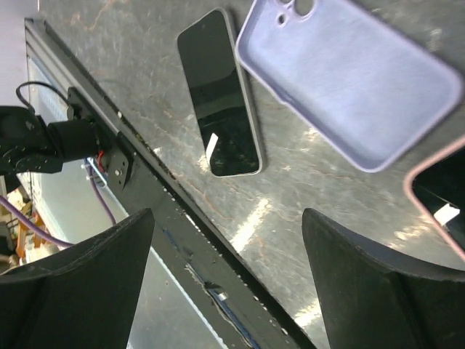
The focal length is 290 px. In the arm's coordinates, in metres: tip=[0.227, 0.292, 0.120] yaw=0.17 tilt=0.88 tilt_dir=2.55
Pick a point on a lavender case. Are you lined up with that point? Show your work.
Lavender case: pixel (359, 81)
Spot straight below the gripper: (317, 169)
Error right in the picture ≈ 0.026 m
Error up in the picture ≈ 0.068 m
Picture right, in the arm's axes = (cos(yaw), sin(yaw)) = (cos(0.17), sin(0.17)) = (0.986, 0.169)
Picture up, in the arm's axes = (-sin(yaw), cos(yaw)) = (-0.169, 0.986)
Move = error right × picture right + error up × picture up = 0.026 × (0.986, 0.169) + 0.068 × (-0.169, 0.986) = (0.014, 0.071) m
New position = tip + move = (0.227, 0.292) + (0.014, 0.071) = (0.241, 0.363) m
Distance to move = √(0.014² + 0.071²) = 0.072 m
Lined up (within 0.02 m)? 0.072 ≥ 0.02, so no
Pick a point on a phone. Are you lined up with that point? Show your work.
Phone: pixel (215, 76)
Spot straight below the gripper: (317, 169)
Error right in the picture ≈ -0.102 m
Error up in the picture ≈ 0.072 m
Picture right, in the arm's axes = (cos(yaw), sin(yaw)) = (cos(0.17), sin(0.17)) = (0.986, 0.169)
Picture up, in the arm's axes = (-sin(yaw), cos(yaw)) = (-0.169, 0.986)
Move = error right × picture right + error up × picture up = -0.102 × (0.986, 0.169) + 0.072 × (-0.169, 0.986) = (-0.113, 0.054) m
New position = tip + move = (0.227, 0.292) + (-0.113, 0.054) = (0.114, 0.346) m
Distance to move = √((-0.113)² + 0.054²) = 0.125 m
Lined up (within 0.02 m)? 0.125 ≥ 0.02, so no
